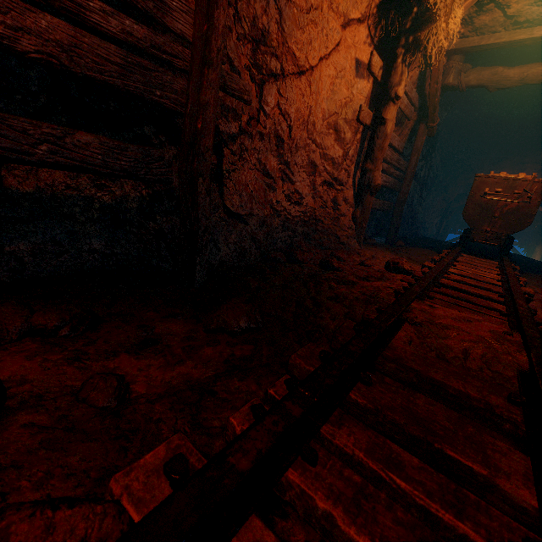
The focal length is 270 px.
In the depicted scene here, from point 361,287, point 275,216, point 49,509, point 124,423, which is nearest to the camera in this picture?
point 49,509

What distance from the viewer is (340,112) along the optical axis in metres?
4.30

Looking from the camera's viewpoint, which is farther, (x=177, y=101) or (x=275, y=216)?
(x=275, y=216)

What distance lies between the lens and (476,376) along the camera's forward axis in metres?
1.32

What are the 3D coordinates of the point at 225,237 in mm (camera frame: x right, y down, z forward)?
(-506, -374, 3029)

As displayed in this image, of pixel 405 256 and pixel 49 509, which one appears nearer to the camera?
pixel 49 509

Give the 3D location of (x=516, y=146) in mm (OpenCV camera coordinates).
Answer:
(8906, -4507, 9844)

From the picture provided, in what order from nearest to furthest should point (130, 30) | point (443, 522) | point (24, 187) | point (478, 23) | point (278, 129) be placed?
point (443, 522)
point (130, 30)
point (24, 187)
point (278, 129)
point (478, 23)

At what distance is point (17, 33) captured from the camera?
137 centimetres

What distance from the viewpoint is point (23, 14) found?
4.47 ft

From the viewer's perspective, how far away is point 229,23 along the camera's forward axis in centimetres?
245

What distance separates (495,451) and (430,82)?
6.95 m

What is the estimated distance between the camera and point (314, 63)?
3.45 metres

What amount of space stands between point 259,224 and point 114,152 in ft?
6.20

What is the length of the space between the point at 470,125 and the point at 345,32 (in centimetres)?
855

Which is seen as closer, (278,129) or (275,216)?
(278,129)

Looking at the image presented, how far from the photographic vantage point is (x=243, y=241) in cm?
325

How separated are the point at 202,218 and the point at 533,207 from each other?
5426 mm

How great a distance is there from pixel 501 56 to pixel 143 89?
839 centimetres

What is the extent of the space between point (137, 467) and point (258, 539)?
341 millimetres

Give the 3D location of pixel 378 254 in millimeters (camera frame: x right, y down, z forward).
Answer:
(1881, -290, 4758)

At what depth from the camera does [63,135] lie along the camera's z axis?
161 centimetres

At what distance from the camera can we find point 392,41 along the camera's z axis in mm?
4289
